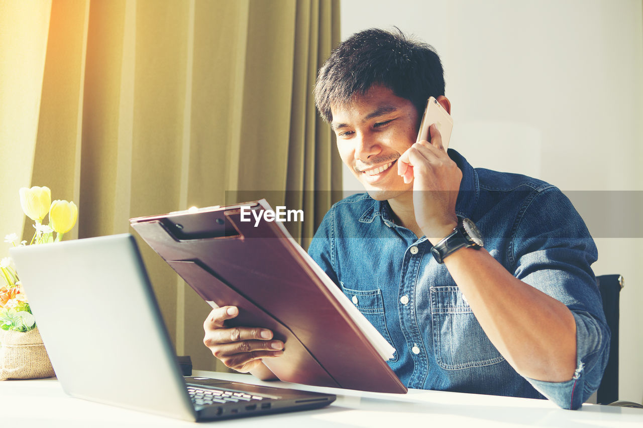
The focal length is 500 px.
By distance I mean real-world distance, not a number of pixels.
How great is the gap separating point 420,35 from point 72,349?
216cm

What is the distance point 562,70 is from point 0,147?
229 cm

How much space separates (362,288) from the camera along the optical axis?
1148mm

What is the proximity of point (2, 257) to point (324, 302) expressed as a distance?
919mm

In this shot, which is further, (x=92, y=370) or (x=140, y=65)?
(x=140, y=65)

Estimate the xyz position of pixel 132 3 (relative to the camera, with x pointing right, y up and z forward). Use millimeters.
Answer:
(-528, 588, 1401)

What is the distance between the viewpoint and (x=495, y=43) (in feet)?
7.77

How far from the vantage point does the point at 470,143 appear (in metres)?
2.37

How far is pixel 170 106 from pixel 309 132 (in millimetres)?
620

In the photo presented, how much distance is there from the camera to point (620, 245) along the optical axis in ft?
7.82

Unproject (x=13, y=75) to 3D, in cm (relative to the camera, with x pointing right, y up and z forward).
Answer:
(-73, 33, 119)

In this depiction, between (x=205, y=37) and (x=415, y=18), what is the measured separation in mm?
1153

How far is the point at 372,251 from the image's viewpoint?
1.17 meters

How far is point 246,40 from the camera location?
1.73 m

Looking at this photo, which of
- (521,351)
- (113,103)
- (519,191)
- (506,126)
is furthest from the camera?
(506,126)

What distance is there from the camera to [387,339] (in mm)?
1103

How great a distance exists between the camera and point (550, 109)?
2350 mm

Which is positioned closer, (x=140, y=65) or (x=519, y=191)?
(x=519, y=191)

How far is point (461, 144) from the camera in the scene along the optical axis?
7.81ft

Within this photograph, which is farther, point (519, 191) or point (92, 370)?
point (519, 191)

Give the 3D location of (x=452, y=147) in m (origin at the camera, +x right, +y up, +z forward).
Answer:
(0.62, 0.32, 2.39)

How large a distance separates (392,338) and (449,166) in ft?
1.45

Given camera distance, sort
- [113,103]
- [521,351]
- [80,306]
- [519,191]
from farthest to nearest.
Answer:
[113,103] → [519,191] → [521,351] → [80,306]
